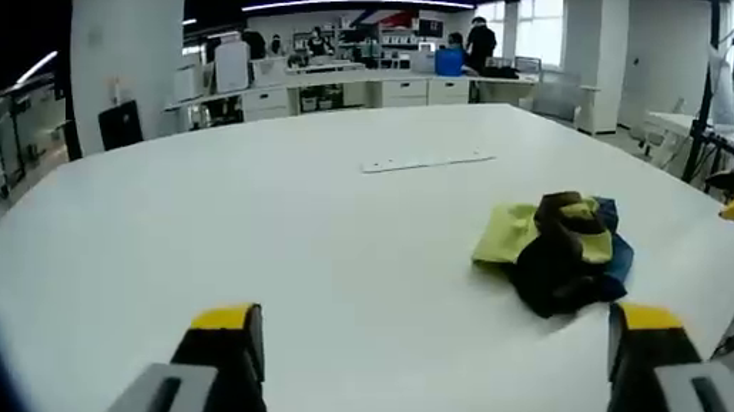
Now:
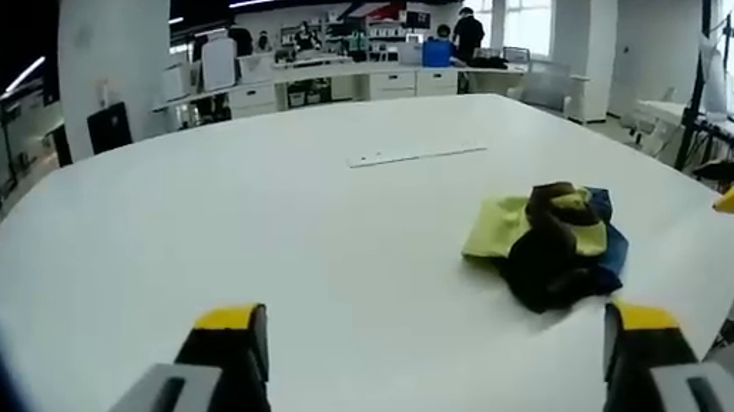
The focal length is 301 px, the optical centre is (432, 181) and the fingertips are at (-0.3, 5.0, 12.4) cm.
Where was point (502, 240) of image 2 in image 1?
[511, 246]
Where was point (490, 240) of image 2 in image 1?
[499, 246]
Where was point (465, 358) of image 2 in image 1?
[473, 360]
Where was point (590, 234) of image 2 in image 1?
[597, 242]
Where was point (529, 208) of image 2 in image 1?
[538, 216]
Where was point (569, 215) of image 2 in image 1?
[577, 225]
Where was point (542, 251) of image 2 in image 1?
[549, 258]
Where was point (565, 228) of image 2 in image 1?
[572, 237]
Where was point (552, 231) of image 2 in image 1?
[559, 238]
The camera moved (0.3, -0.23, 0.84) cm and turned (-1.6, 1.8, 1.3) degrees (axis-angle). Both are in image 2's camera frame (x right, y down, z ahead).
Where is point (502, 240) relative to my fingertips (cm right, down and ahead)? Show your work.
In image 1: (511, 246)
Lens distortion: small
Corrected for the turn = (511, 246) rotated by (1.6, -1.8, -1.3) degrees = (502, 235)
Parallax in y = 235 - 240 = -5 px, too small to triangulate
Depth by eye ~ 30.8 cm
Right of the camera ~ 7.4 cm
Down from the camera ~ 6.2 cm
Offset = (right, down, depth) - fingertips = (7.4, 6.2, 30.8) - (-0.3, 5.0, 12.4) = (7.7, 1.2, 18.4) cm
Between the fingers? no
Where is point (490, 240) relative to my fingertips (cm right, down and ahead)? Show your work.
In image 1: (499, 246)
Lens distortion: small
Corrected for the turn = (499, 246) rotated by (1.6, -1.8, -1.3) degrees = (490, 235)
Parallax in y = 235 - 240 = -5 px, too small to triangulate
Depth by eye ~ 31.0 cm
Right of the camera ~ 6.2 cm
Down from the camera ~ 6.2 cm
Offset = (right, down, depth) - fingertips = (6.2, 6.2, 31.0) - (-0.3, 5.0, 12.4) = (6.5, 1.2, 18.6) cm
Between the fingers? no
